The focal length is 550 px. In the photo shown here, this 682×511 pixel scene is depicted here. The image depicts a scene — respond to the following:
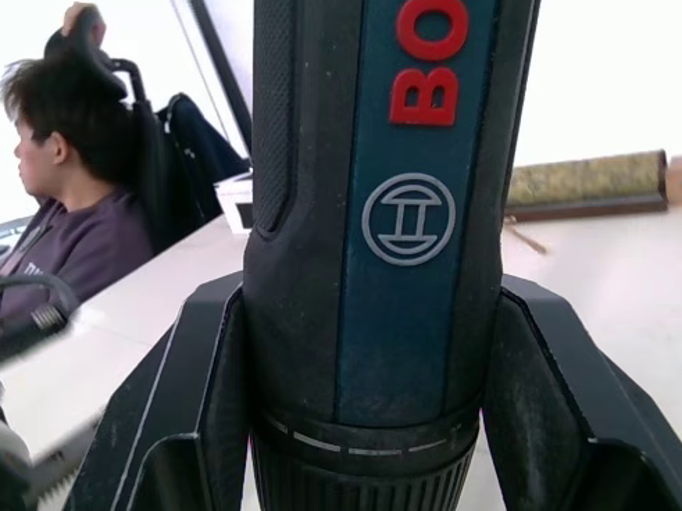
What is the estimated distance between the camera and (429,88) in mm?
62

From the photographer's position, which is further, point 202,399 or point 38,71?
point 38,71

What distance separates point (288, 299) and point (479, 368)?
0.029 metres

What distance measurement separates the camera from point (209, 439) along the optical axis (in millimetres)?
59

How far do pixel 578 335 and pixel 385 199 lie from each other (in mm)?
30

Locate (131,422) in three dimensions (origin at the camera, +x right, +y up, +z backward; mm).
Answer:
(-23, -19, -59)

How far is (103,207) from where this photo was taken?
37.57 inches

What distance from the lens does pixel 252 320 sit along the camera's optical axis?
77mm

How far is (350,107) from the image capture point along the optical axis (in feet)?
0.205

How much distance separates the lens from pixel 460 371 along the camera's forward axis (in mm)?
75

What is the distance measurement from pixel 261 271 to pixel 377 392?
22 millimetres

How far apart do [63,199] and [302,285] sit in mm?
1049

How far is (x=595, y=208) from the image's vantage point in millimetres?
537

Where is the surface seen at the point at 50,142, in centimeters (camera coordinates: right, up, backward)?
(-50.0, 19.5, -92.4)

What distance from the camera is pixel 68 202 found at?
98.0 cm

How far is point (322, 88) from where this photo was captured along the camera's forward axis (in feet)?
0.205

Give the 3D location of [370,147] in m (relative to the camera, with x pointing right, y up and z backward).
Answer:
(0.003, 0.012, -0.064)

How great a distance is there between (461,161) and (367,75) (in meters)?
0.015

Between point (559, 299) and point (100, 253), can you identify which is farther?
point (100, 253)

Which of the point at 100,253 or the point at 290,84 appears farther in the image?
the point at 100,253
